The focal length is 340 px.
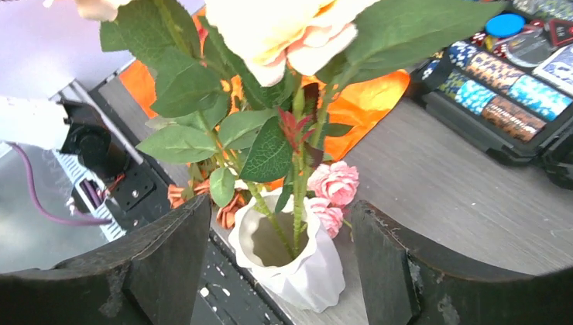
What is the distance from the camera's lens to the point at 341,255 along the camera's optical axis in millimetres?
472

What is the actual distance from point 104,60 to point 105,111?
173mm

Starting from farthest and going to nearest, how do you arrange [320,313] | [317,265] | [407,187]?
[407,187], [320,313], [317,265]

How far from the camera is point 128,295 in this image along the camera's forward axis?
7.3 cm

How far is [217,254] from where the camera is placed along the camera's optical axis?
0.512 m

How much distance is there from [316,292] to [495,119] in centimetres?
34.4

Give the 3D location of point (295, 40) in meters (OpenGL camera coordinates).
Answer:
(0.003, 0.043, -0.119)

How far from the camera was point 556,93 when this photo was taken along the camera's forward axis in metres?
0.446

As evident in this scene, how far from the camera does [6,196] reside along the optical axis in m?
0.665

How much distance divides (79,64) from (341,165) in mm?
681

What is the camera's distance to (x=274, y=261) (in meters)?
0.278

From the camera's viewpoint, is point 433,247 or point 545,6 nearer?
point 433,247

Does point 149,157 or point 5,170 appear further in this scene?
point 5,170

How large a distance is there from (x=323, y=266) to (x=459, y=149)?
339mm

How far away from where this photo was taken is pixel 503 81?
1.555ft

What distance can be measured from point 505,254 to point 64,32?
90.9 centimetres

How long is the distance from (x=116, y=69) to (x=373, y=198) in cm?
68.0

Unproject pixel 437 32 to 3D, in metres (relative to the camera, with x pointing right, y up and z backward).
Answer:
(0.053, 0.046, -0.118)

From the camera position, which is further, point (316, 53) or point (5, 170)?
point (5, 170)

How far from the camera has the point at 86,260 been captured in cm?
7.8

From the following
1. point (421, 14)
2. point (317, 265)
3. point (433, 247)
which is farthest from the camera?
point (317, 265)

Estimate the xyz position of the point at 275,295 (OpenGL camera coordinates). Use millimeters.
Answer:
(-16, -186, -468)

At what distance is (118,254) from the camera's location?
0.268 ft
